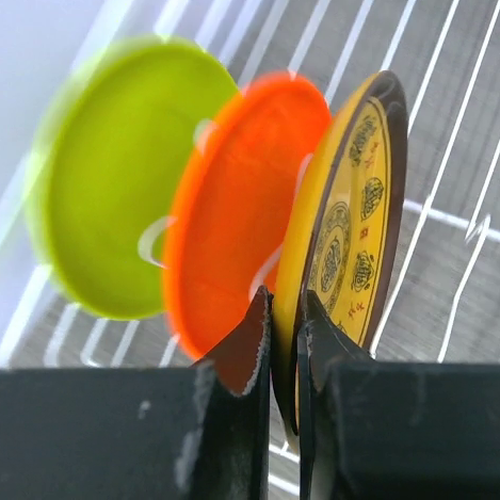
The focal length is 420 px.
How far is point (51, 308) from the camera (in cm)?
29.9
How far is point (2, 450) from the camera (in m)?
0.03
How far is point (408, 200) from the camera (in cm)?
29.1
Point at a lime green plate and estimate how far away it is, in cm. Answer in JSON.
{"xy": [113, 143], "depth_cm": 19.3}
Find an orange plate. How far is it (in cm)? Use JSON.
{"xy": [235, 195], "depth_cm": 19.0}
